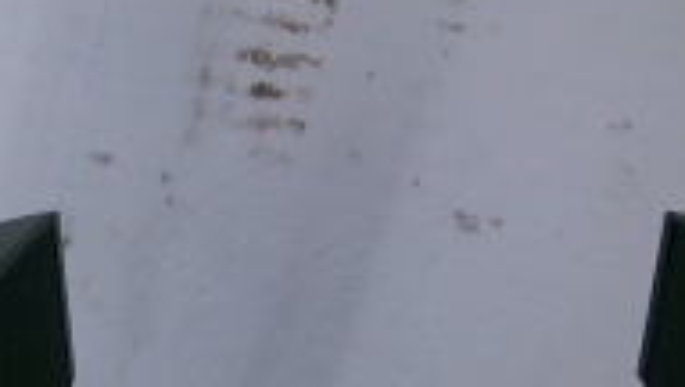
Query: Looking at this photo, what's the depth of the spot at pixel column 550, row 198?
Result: 0.259 metres.
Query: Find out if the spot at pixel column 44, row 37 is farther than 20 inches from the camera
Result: No.
